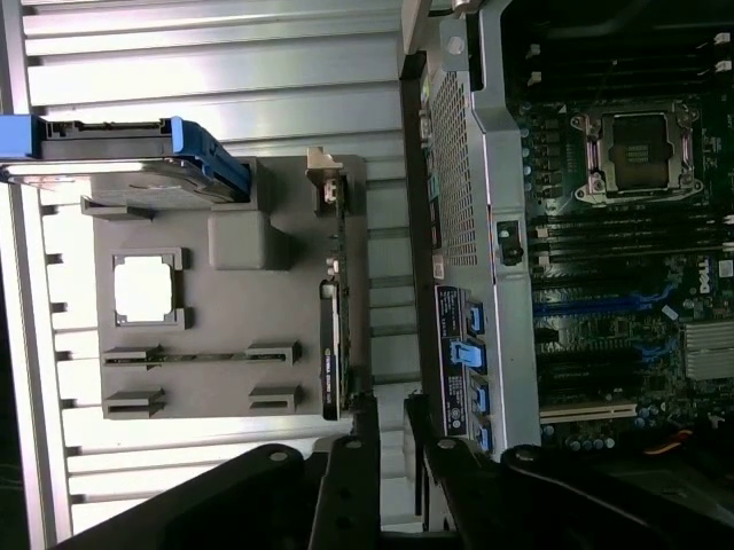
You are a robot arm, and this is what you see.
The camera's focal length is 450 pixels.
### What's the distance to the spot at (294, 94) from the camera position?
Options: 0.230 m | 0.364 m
0.364 m

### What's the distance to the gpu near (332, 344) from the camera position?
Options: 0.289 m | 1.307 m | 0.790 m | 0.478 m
0.289 m

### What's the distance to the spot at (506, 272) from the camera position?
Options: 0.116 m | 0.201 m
0.201 m

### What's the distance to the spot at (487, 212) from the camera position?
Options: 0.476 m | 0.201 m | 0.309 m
0.201 m

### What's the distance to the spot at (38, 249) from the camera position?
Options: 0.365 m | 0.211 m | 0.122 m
0.365 m

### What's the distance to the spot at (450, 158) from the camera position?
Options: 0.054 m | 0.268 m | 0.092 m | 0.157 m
0.268 m

